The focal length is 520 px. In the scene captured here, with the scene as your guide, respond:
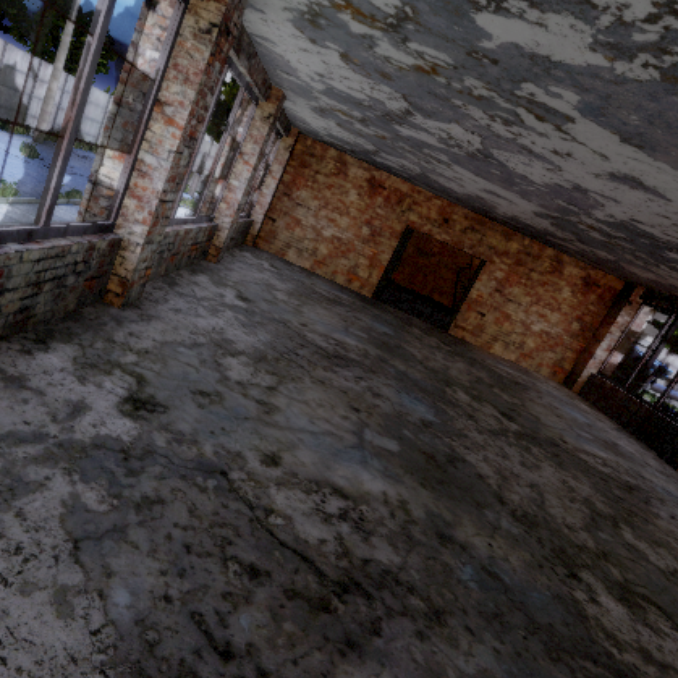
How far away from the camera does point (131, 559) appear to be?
225 cm

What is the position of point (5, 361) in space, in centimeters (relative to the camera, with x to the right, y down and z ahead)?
(-223, 15, 323)

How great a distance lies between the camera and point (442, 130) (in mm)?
6790

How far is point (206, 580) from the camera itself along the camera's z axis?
236cm

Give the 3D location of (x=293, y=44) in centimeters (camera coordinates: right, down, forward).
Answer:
(-53, -328, 579)

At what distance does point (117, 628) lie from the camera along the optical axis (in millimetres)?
1915

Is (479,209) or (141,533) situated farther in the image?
(479,209)

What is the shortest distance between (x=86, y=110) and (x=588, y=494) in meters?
35.0

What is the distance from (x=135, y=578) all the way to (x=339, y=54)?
5.24 m

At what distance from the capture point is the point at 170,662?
190cm

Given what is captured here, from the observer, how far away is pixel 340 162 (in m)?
13.9

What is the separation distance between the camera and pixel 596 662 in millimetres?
3270

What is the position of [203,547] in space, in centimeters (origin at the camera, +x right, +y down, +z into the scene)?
(-69, 105, 254)

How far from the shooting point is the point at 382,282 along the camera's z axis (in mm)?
15397

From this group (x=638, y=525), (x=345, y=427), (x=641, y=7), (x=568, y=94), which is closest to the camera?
(x=641, y=7)

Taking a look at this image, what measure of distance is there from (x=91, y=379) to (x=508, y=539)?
3.47 metres

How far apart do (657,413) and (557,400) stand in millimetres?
1990

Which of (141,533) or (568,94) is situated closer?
(141,533)

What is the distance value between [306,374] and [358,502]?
7.66ft

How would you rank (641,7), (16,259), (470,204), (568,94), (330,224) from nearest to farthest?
1. (641,7)
2. (16,259)
3. (568,94)
4. (470,204)
5. (330,224)

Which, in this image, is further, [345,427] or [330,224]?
[330,224]

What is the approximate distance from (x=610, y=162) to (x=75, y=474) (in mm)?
5303

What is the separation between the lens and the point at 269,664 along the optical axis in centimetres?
211
